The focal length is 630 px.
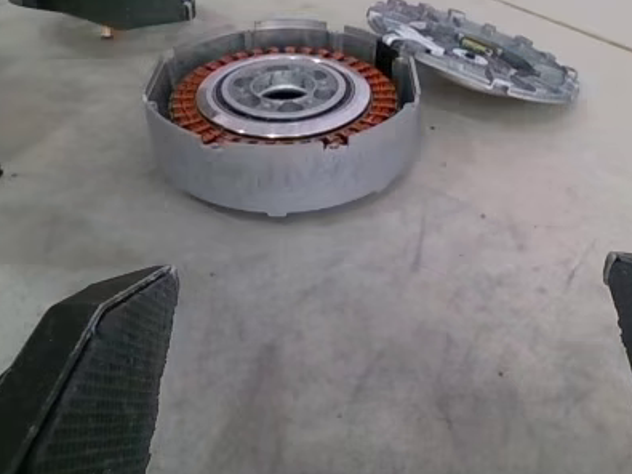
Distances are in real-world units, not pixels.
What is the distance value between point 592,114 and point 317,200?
4.69 inches

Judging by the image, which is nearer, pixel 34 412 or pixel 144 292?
pixel 34 412

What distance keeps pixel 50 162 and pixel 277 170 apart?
80 mm

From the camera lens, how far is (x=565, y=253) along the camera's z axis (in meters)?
0.17

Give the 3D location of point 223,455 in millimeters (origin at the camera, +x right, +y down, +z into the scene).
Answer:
(-19, 45, 130)

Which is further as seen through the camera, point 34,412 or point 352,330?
point 352,330

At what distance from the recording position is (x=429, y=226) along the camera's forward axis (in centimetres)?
18.5

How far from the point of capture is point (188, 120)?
0.645ft

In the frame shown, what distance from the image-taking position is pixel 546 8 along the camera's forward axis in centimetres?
30.3

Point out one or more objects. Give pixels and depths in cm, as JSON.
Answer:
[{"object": "lid", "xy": [472, 42], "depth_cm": 23.8}]

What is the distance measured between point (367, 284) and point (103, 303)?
99 mm

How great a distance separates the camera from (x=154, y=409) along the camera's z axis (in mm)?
91

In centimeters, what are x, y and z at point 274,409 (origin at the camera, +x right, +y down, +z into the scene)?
(-0.9, 3.8, 14.0)

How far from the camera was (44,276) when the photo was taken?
0.17 metres

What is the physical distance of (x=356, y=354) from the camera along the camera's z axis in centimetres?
15.1

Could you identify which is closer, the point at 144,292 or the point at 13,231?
the point at 144,292

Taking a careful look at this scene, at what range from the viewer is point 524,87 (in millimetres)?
218

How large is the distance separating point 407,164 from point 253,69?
2.42 inches
